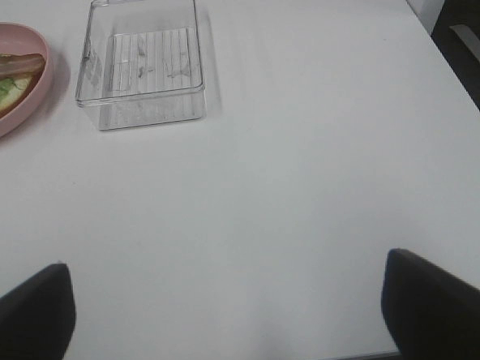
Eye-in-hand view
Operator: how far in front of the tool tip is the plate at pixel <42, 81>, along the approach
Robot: The plate at pixel <42, 81>: 369 mm.
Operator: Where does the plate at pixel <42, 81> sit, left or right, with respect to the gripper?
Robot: Left, judging by the image.
